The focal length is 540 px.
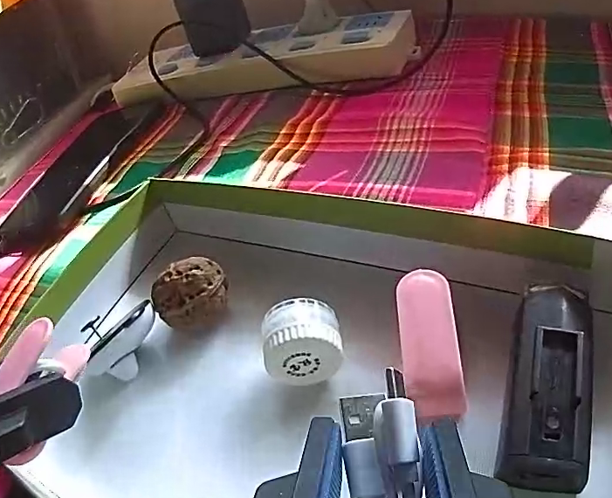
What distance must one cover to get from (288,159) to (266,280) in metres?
0.093

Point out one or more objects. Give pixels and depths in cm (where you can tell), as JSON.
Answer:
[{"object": "coiled grey USB cable", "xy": [383, 474]}, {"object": "black holder", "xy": [546, 404], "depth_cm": 13.3}, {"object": "small white jar", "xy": [299, 341], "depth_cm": 17.0}, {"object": "pink rounded case", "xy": [26, 360], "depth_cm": 15.4}, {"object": "pink clip", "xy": [430, 342], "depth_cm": 15.7}, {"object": "walnut", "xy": [189, 291], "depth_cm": 20.7}]

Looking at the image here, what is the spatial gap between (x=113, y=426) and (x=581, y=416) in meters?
0.171

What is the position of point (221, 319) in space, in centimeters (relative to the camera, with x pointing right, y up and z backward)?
(-3.6, -2.9, -22.3)

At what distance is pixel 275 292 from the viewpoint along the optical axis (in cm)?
22.5

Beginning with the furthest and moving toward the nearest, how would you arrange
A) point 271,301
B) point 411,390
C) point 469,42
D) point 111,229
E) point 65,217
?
point 469,42 > point 65,217 > point 111,229 > point 271,301 > point 411,390

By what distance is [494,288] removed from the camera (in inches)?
7.45

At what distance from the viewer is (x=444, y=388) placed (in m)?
0.149

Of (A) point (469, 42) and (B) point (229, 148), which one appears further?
(A) point (469, 42)

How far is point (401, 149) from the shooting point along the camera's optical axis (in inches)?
11.17

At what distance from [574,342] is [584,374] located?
1.0 cm

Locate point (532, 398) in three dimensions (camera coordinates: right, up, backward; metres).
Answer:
(0.062, -0.041, -0.135)

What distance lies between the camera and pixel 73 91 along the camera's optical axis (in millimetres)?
562

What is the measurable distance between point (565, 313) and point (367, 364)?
71mm

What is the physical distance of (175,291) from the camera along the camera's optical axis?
207mm

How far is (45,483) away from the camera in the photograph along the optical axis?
0.609ft

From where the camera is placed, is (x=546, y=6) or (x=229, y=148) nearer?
(x=229, y=148)

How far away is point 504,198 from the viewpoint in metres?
0.229
